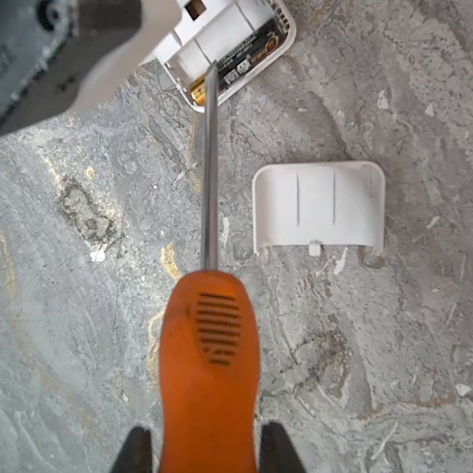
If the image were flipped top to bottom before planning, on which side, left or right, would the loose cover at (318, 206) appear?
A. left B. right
B. right
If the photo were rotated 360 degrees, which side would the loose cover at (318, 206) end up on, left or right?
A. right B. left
A. right
